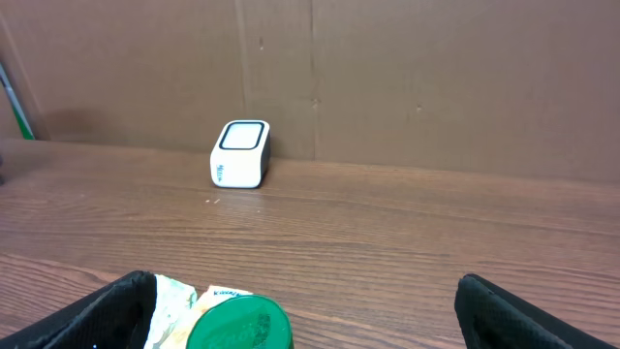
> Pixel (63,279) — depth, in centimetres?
36.2 cm
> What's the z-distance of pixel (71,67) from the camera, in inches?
29.4 in
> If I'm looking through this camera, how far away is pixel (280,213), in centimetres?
47.4 cm
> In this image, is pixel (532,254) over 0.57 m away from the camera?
nope
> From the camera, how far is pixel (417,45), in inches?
20.4 in
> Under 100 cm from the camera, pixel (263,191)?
yep
